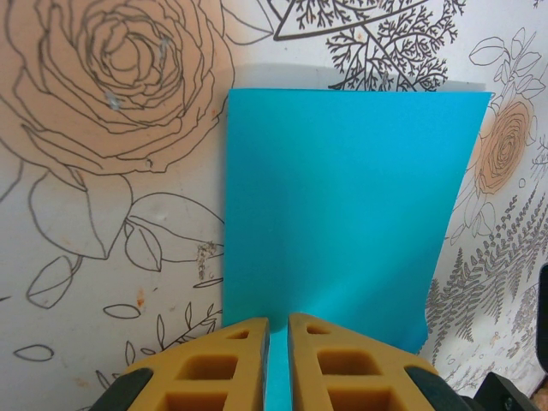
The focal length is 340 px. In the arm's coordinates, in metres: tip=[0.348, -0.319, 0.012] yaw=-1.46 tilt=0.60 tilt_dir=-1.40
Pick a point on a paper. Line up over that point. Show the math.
Paper: at (343, 180)
Where the gripper would land: (273, 327)
Offset right in the picture ≈ 0.024 m
Offset up in the picture ≈ 0.040 m
Picture right, in the arm's axes = (cos(yaw), sin(yaw)) = (cos(-1.46), sin(-1.46)) = (0.111, -0.994)
Picture up, in the arm's axes = (-sin(yaw), cos(yaw)) = (0.994, 0.111)
Move = offset right · picture right + offset up · picture up = 0.024 · (0.111, -0.994) + 0.040 · (0.994, 0.111) = (0.042, -0.019) m
New position = tip + move = (0.348, -0.319) + (0.042, -0.019) = (0.390, -0.338) m
Length of the move = √(0.042² + (-0.019)²) = 0.046 m
Lined up already (within 0.02 m)? 0.046 ≥ 0.02, so no
